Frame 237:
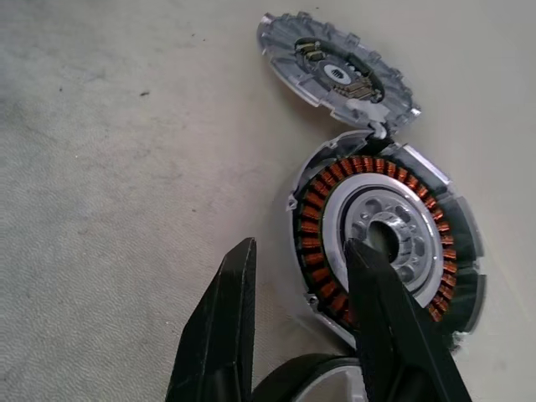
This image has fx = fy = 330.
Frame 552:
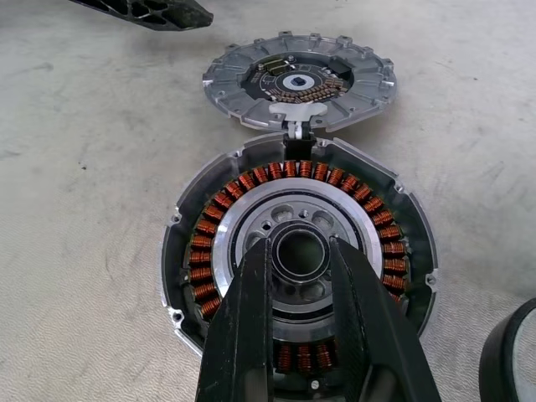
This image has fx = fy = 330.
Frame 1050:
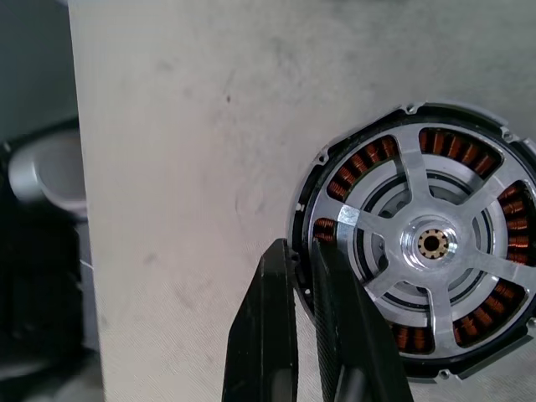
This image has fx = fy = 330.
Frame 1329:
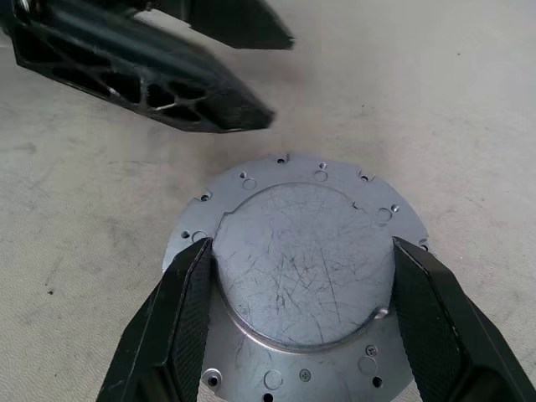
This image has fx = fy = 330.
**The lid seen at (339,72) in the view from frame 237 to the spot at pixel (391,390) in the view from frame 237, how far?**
The distance is about 15.5 centimeters.

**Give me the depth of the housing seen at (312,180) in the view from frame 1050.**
I'd estimate 9.7 centimeters.

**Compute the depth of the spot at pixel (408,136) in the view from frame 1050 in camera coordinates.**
Somewhere near 9.3 centimeters.

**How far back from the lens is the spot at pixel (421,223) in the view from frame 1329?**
About 11.1 centimeters.

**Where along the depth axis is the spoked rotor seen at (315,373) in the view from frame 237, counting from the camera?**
Close to 9.0 centimeters.

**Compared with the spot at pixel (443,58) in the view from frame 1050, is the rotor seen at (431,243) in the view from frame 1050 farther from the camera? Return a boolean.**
False

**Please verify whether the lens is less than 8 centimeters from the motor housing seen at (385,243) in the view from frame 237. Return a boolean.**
False

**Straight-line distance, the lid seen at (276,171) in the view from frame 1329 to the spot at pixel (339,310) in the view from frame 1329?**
Around 5.1 centimeters, point to point.

